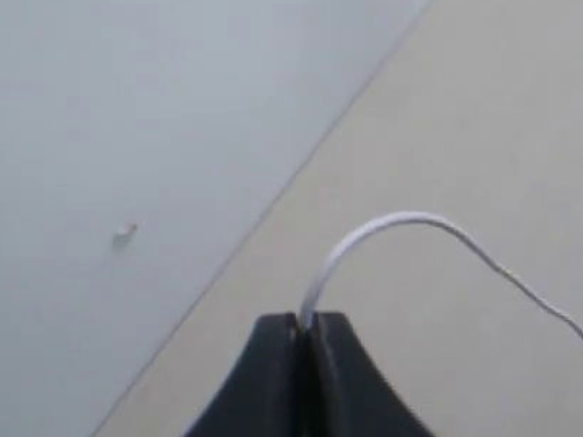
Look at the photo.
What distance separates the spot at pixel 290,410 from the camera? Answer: ~9.0 cm
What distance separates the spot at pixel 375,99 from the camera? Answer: ~63.9 cm
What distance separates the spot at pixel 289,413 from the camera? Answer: ~8.8 cm
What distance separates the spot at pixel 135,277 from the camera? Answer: ~53.2 cm
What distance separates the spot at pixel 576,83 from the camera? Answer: ~57.4 cm
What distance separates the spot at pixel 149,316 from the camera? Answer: ~56.5 cm
